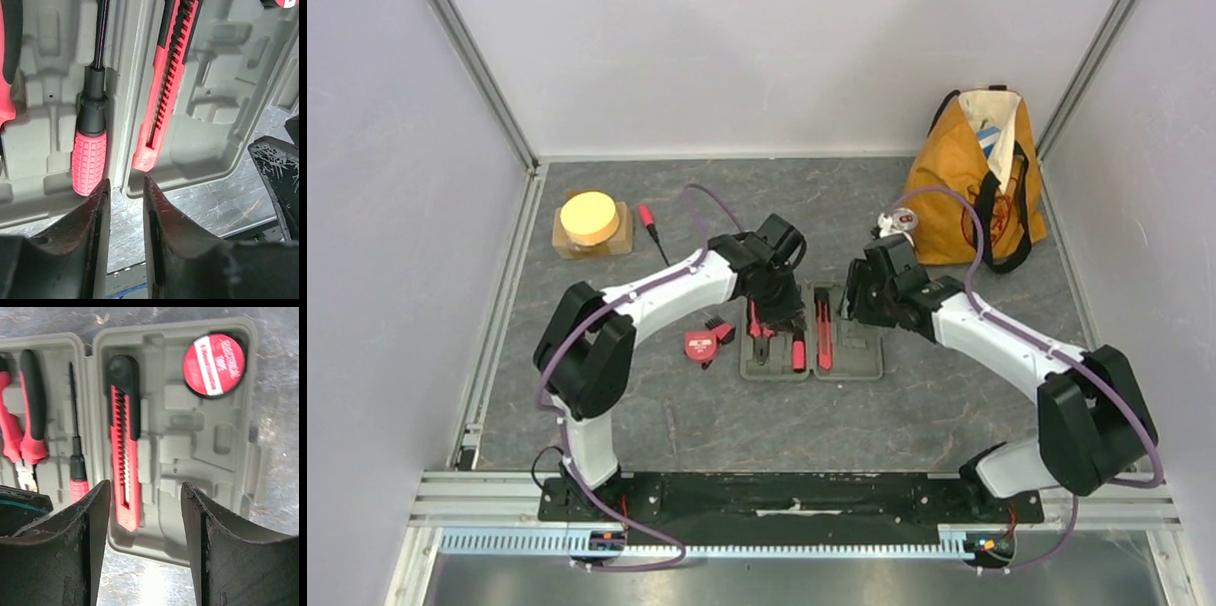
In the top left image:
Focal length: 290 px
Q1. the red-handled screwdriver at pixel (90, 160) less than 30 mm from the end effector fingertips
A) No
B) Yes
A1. A

